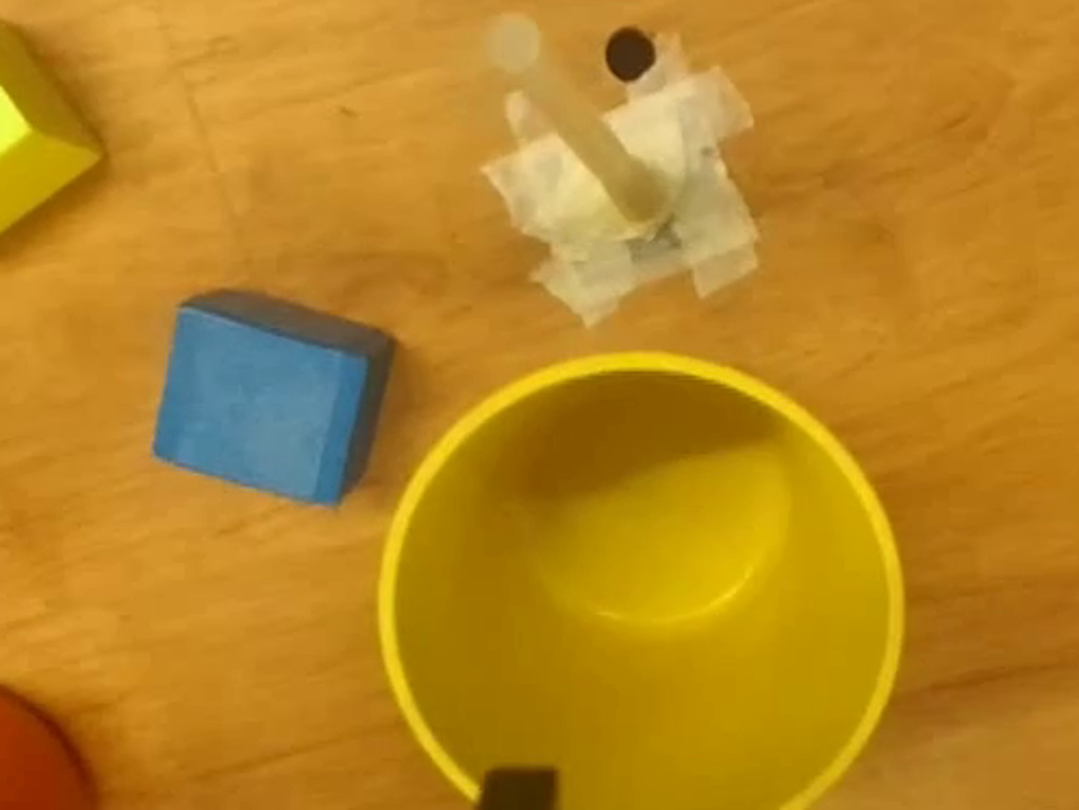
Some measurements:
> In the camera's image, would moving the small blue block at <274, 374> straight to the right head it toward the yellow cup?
yes
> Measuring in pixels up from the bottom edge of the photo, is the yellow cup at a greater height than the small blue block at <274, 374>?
no
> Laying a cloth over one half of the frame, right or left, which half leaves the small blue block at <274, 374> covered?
left
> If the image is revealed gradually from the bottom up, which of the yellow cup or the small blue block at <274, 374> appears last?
the small blue block
